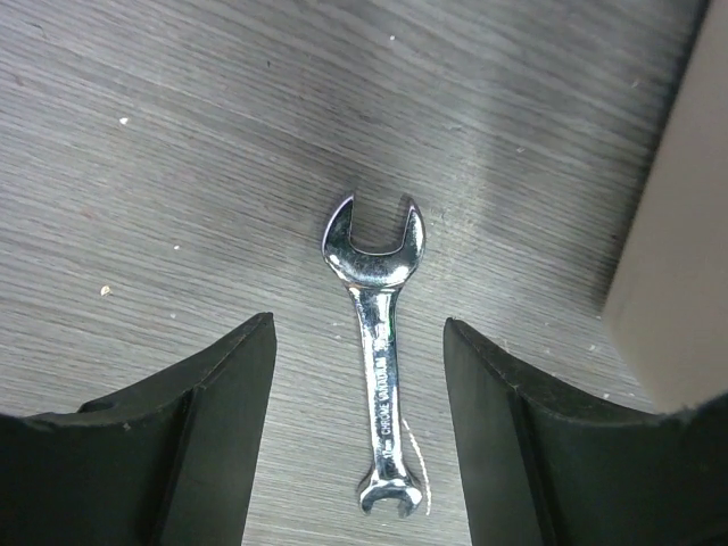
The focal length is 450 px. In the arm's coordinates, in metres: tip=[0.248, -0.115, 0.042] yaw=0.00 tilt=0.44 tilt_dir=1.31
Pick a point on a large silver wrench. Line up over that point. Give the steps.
Large silver wrench: at (372, 278)
Spot straight below the gripper: (349, 284)
Gap right in the picture ≈ 0.009 m
Gap up in the picture ≈ 0.002 m
Picture right, in the arm's axes = (cos(yaw), sin(yaw)) = (cos(0.00), sin(0.00)) = (1.000, 0.000)
Picture up, in the arm's axes = (-sin(yaw), cos(yaw)) = (0.000, 1.000)
Move = gap right × picture right + gap up × picture up = 0.009 × (1.000, 0.000) + 0.002 × (0.000, 1.000) = (0.009, 0.002) m
Target = tip + move = (0.248, -0.115) + (0.009, 0.002) = (0.257, -0.113) m
Length of the move = √(0.009² + 0.002²) = 0.009 m
Already lined up (within 0.02 m)? 0.009 < 0.02, so yes
